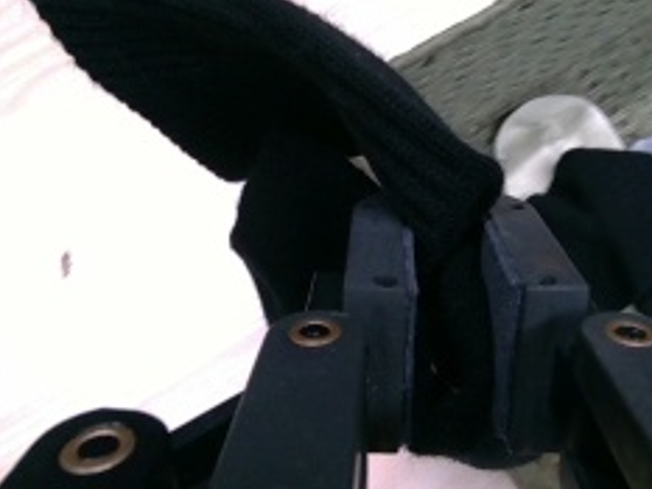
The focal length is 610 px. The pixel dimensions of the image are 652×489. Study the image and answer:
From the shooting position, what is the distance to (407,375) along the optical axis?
0.086 meters

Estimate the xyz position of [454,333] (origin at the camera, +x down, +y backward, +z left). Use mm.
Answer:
(15, -97, -21)

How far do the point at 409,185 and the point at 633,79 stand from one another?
1.137ft

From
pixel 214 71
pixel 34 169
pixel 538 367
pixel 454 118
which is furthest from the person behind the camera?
pixel 34 169

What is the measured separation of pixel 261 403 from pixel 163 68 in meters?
0.080

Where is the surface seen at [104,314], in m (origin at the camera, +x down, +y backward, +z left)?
(0.039, -0.355, 0.122)

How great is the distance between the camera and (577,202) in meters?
0.323

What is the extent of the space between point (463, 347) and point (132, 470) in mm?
54

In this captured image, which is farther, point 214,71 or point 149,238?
point 149,238

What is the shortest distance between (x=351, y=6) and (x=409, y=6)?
3.9 centimetres

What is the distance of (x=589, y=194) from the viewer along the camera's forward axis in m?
0.316

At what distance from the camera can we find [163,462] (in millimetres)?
63

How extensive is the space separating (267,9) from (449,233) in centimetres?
4.6

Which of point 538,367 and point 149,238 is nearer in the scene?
point 538,367

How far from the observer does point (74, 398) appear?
34.3cm

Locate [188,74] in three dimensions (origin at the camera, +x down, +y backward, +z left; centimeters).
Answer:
(-3.3, -12.2, 2.6)

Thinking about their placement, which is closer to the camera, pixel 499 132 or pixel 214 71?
pixel 214 71

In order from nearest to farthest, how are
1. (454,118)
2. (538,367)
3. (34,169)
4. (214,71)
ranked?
(538,367)
(214,71)
(454,118)
(34,169)

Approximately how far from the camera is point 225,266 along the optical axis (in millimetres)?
360

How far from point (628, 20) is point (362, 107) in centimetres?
34.9

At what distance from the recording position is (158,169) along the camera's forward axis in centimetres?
37.8

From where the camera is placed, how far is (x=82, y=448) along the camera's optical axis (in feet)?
0.210

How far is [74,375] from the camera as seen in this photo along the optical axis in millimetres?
346
